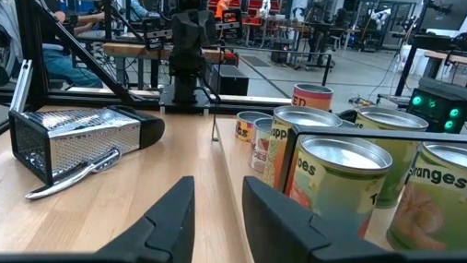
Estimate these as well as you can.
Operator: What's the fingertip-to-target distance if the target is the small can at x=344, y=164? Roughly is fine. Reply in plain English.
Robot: Straight-line range from the fingertips to the small can at x=344, y=164: 0.14 metres.
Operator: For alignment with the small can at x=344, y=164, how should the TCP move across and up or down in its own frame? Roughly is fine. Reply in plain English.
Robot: The sideways and vertical offset from the gripper's axis to the small can at x=344, y=164 is 0.10 metres to the right and 0.03 metres down.
